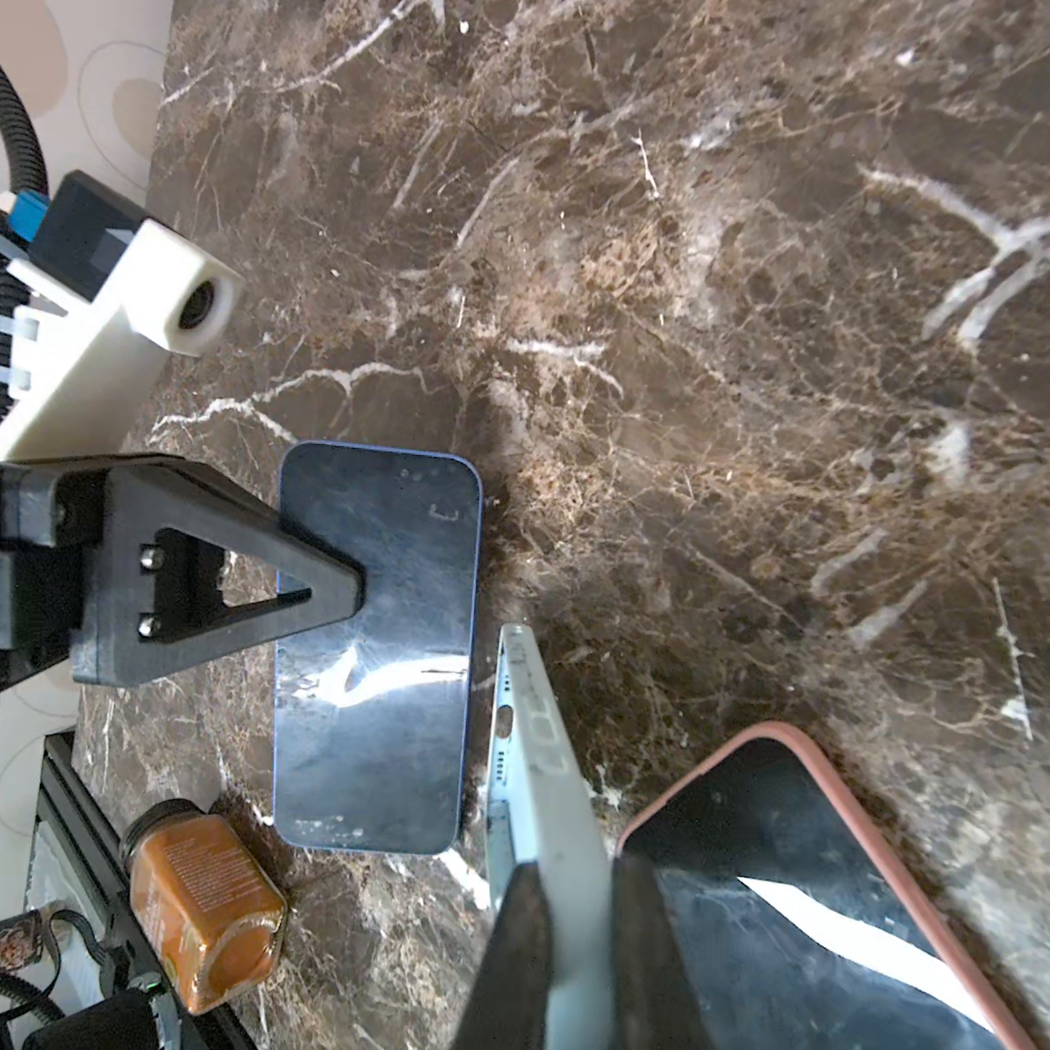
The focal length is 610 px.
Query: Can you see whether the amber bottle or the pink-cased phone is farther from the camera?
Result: the amber bottle
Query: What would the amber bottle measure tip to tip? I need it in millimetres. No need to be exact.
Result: approx. 106 mm
